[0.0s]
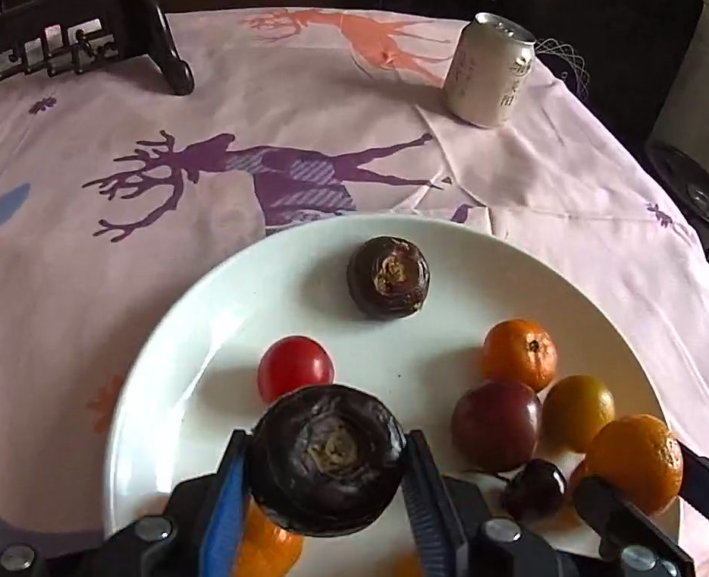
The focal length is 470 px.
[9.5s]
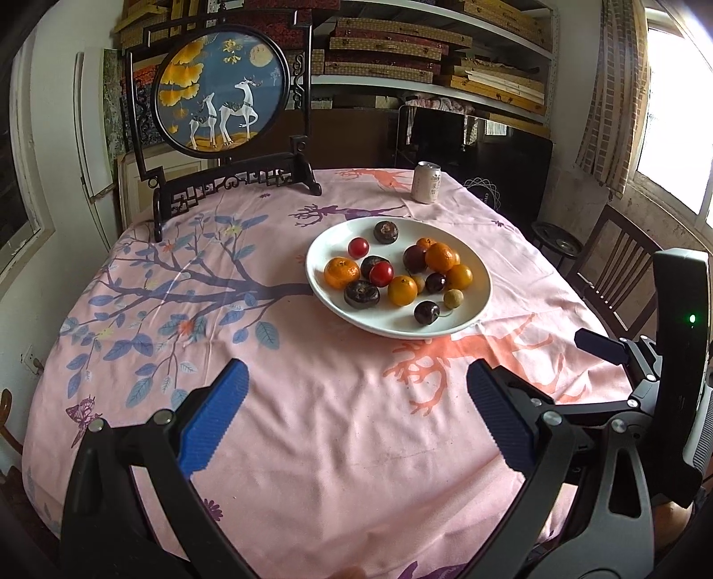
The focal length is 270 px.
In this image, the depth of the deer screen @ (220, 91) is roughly 40.7 cm.
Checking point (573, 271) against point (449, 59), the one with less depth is point (573, 271).
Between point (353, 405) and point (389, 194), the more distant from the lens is point (389, 194).
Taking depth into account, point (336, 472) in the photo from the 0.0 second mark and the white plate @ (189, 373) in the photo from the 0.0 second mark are 9.8 cm apart.
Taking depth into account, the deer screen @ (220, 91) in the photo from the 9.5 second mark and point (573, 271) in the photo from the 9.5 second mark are 114.2 cm apart.
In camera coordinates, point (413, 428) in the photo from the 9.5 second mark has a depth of 22.5 cm.
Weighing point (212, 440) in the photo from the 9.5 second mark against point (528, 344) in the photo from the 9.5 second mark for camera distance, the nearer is point (212, 440) in the photo from the 9.5 second mark.
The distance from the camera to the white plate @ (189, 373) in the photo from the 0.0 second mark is 18.1 cm.
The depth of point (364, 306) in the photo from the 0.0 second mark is 22.1 cm.
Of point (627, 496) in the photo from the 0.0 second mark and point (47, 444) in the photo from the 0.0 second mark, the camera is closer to point (627, 496) in the photo from the 0.0 second mark.
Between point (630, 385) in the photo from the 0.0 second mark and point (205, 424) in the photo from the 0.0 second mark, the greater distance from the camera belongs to point (630, 385) in the photo from the 0.0 second mark.
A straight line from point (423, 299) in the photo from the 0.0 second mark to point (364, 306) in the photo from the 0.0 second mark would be 2.9 cm long.
